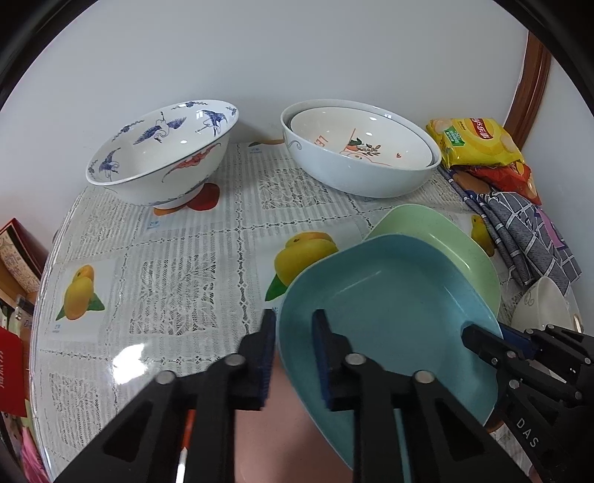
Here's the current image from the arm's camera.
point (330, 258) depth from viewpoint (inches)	5
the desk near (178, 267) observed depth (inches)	7
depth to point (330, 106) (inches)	11
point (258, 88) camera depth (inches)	10
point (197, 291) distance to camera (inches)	7
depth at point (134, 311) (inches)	6
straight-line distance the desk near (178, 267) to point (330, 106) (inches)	11
